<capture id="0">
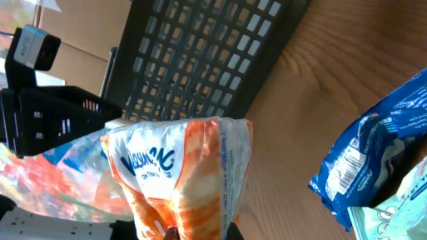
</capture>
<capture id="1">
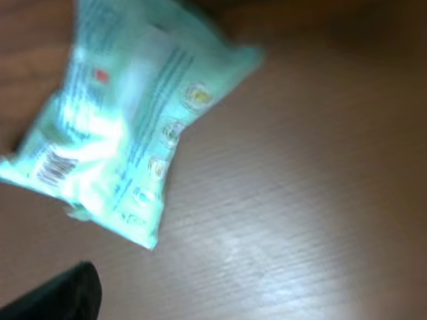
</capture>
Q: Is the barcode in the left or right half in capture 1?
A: left
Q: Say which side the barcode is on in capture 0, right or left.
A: right
